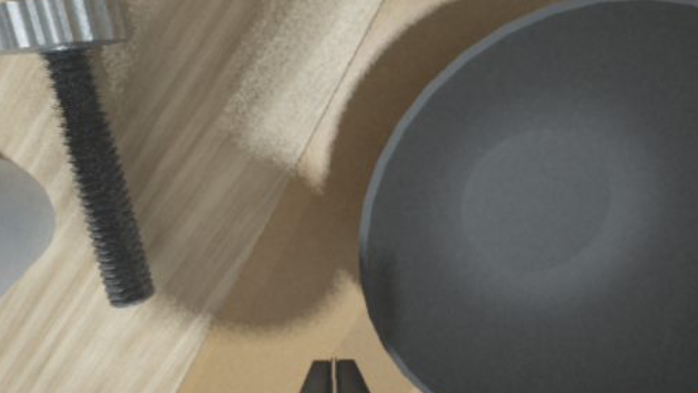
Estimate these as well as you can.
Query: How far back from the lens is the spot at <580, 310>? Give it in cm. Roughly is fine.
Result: 23 centimeters
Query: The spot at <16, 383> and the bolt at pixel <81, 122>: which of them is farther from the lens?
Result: the spot at <16, 383>
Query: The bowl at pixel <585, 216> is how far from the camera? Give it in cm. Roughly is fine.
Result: 23 centimeters
